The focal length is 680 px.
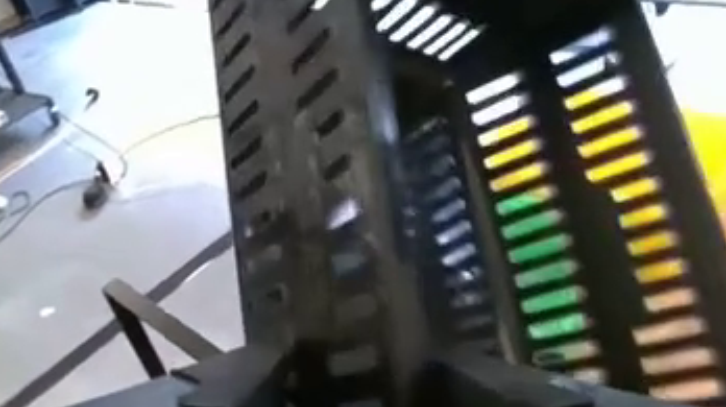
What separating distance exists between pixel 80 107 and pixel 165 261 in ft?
5.137

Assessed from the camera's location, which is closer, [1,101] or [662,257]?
[662,257]

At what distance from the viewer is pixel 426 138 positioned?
0.675 ft

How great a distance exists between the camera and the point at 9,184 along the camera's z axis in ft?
9.033

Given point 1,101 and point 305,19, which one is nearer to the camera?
point 305,19

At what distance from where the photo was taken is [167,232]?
2.212 metres

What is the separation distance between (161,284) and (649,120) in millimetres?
1922

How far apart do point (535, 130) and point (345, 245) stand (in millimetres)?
118

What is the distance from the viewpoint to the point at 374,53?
11.2 cm

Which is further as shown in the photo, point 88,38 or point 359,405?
point 88,38

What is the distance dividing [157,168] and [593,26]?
2.570m

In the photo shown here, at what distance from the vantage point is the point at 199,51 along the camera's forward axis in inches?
139.04

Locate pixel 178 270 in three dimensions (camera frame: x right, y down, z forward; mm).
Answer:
(-570, 204, 2015)

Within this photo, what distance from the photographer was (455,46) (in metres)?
0.199

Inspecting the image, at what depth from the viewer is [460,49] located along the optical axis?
0.200 meters

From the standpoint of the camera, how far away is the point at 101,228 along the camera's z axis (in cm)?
233.5

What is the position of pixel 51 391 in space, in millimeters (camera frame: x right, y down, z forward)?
(-836, 501, 1682)

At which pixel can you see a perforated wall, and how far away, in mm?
(341, 360), 100 mm
